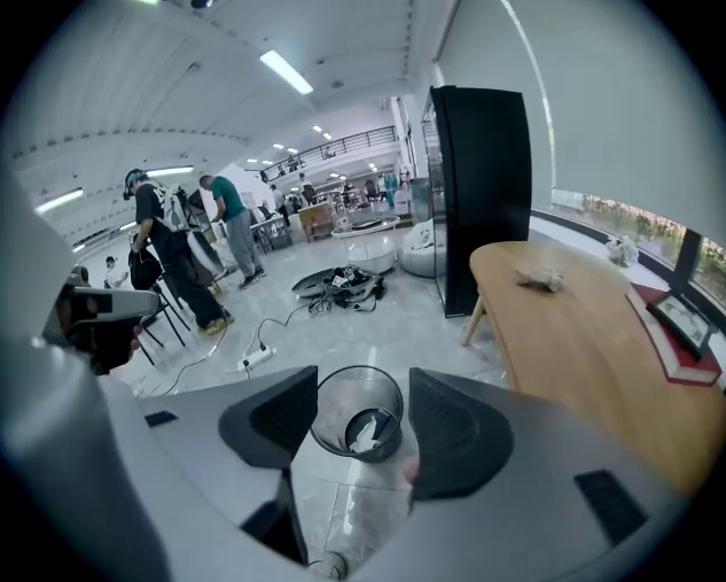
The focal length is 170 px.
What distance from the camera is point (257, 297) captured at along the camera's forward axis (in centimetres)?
174.4

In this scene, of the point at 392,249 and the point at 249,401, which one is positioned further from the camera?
the point at 392,249

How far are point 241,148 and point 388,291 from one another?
4893 millimetres

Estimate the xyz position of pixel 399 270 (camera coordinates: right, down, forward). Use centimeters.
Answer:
(33.0, -18.6, 153.6)

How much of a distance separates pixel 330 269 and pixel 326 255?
3.464 feet

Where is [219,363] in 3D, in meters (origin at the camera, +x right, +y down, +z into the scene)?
(-0.983, 0.500, 0.948)

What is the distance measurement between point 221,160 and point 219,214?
3.12m

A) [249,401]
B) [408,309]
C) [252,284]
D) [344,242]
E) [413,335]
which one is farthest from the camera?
[344,242]

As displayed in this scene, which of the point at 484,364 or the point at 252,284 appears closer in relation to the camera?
the point at 484,364

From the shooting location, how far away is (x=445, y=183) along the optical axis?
0.57m

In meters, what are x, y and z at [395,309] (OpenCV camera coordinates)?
(0.202, 0.116, 1.077)

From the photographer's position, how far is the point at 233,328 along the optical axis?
51.12 inches

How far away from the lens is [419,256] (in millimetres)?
1259

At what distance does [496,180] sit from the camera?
0.51 meters

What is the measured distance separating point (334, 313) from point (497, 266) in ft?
3.25

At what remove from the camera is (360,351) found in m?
0.85

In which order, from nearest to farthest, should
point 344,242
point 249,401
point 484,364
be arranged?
point 249,401 → point 484,364 → point 344,242

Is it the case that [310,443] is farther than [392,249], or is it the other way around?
[392,249]

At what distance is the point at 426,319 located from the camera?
0.94 meters

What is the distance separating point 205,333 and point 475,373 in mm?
2082

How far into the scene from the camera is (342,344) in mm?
917

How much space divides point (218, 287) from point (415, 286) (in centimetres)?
276.6

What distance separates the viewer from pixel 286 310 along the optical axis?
136.6cm
